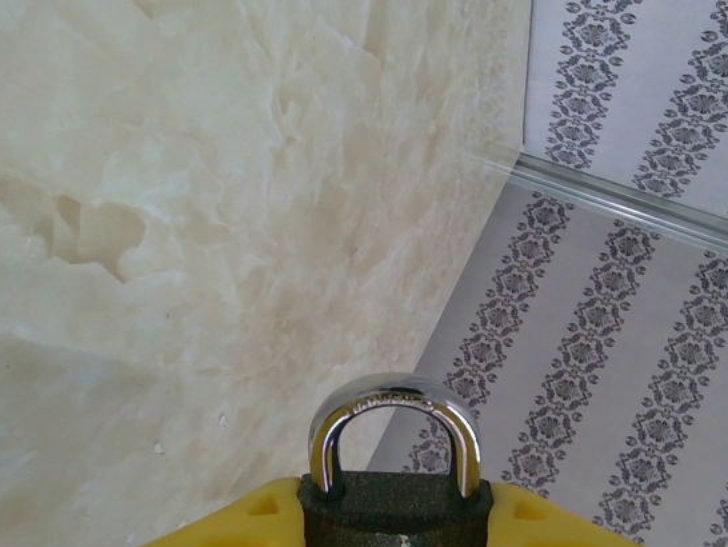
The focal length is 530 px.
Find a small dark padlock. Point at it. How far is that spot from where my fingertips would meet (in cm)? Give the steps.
Where the fingertips would meet: pixel (395, 516), depth ≈ 9.4 cm
Small dark padlock: pixel (395, 540), depth ≈ 7.9 cm
Forward = object depth - fingertip depth = 7.9 - 9.4 = -1.5 cm
Right of the fingertips ≈ 0.0 cm
Down from the fingertips ≈ -0.2 cm
Total distance = sqrt(forward^2 + right^2 + down^2) = sqrt((-1.5)^2 + 0.0^2 + (-0.2)^2) = 1.5 cm
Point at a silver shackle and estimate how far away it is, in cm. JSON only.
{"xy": [380, 390], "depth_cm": 8.5}
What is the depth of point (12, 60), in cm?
13.9
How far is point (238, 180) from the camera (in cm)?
24.2
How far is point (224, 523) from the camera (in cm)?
7.6
